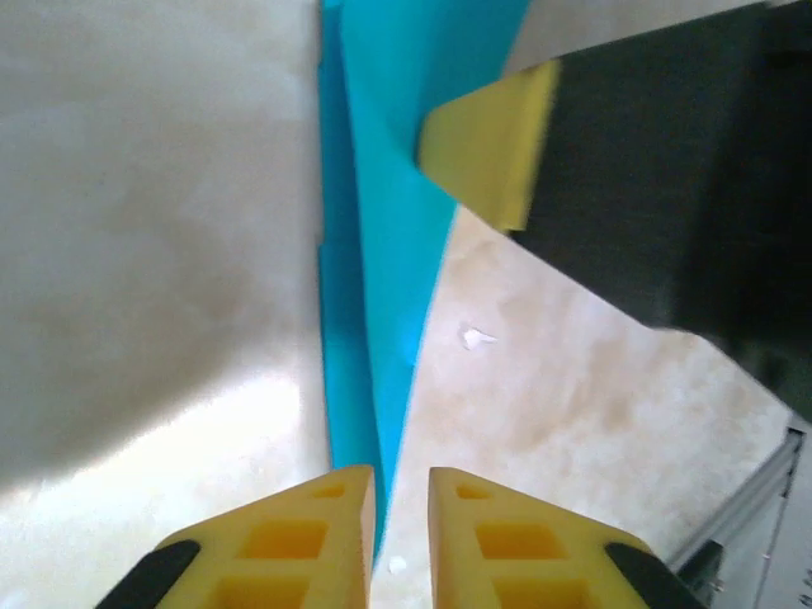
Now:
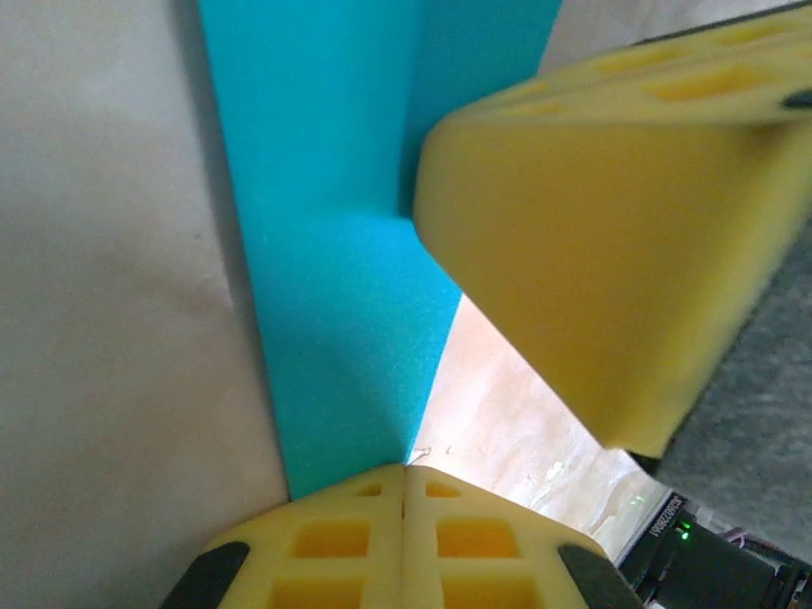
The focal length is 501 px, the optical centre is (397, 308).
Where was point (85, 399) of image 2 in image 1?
[154, 352]
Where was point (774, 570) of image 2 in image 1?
out of view
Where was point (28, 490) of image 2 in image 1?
[120, 395]
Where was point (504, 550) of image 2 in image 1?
on the gripper
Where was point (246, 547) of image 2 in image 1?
on the gripper
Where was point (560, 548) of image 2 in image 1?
on the gripper
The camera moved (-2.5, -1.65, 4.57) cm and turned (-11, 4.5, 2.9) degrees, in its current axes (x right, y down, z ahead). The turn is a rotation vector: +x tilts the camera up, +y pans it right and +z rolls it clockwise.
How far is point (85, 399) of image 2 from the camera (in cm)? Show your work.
Match in image 1: (154, 352)
Lens distortion: small
With the camera's turn undone = (154, 352) rotated by (11, -4.5, -2.9) degrees = (104, 269)
Disparity in y = 269 - 399 = -130 px
Pixels from centre = 269 - 308 = -39 px
Depth = (focal length × move down - pixels from centre × move ahead) / disparity = (501 × (-1.65) - (-39) × 4.57) / (-130) = (-826.65 - (-178.23)) / (-130) = -648.42 / (-130) = 5.0 cm
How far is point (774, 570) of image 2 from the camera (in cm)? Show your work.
Match in image 1: out of view, so can't triangulate
Estimated depth ≈ 31.0 cm
